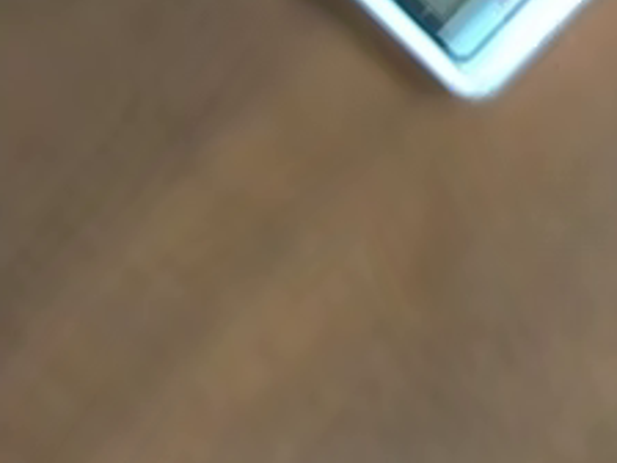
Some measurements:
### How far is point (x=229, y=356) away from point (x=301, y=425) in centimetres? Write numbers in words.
three centimetres

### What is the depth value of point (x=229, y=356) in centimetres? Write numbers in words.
thirty-three centimetres

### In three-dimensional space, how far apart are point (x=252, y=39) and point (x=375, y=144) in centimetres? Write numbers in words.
six centimetres

